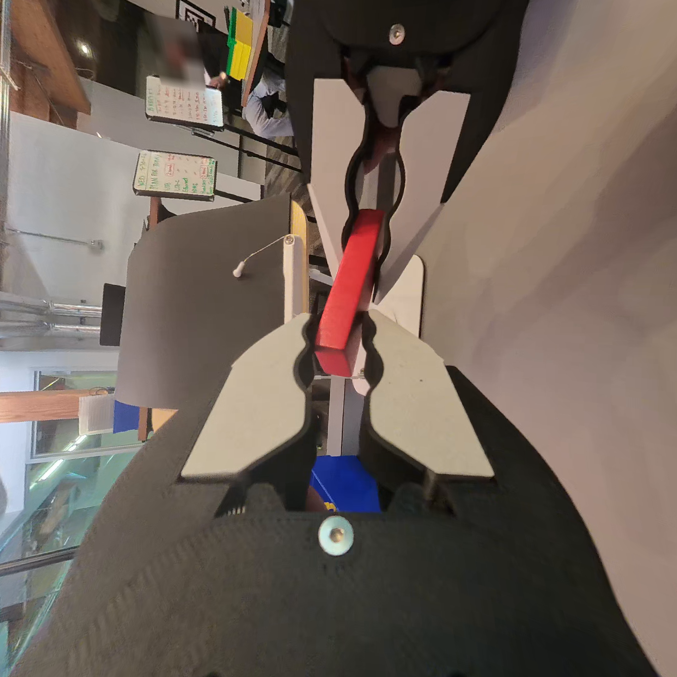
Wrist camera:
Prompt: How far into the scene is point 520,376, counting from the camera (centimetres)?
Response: The depth is 27.2 cm.

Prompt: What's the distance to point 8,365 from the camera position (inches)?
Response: I'd estimate 111.8 in.

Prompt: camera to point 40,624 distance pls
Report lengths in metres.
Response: Around 3.799 m.

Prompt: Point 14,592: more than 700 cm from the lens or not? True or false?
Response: False.

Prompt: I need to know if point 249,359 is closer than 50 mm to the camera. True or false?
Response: False.

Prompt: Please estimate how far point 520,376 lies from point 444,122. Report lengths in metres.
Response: Estimated: 0.236 m.

